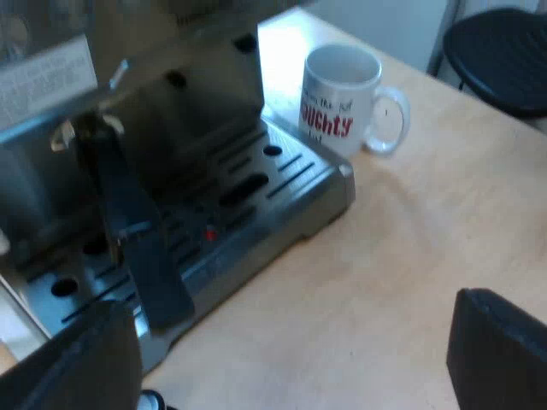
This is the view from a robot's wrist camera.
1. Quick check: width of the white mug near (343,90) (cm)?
10.9 cm
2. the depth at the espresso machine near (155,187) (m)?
0.456 m
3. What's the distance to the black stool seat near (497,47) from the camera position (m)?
1.129 m
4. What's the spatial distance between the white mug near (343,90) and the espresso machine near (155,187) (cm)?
20.5 cm
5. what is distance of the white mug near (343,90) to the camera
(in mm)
509 mm
